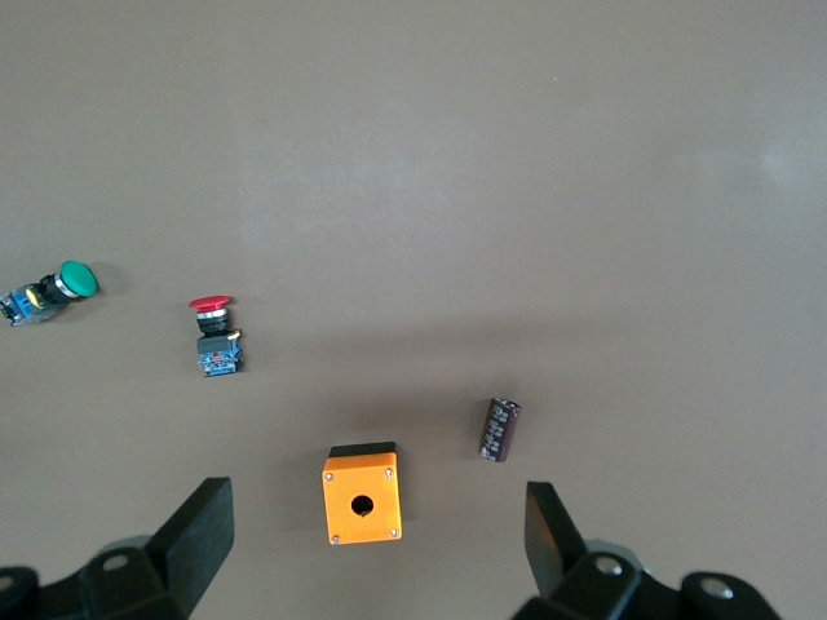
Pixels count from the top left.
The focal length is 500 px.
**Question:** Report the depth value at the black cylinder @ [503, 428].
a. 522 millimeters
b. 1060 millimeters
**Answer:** a.

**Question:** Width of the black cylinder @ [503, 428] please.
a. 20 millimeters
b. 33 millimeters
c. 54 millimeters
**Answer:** b.

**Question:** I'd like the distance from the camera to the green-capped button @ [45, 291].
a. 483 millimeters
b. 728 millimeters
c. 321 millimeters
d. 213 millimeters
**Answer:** a.

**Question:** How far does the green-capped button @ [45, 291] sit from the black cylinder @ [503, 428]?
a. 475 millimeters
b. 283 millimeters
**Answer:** a.

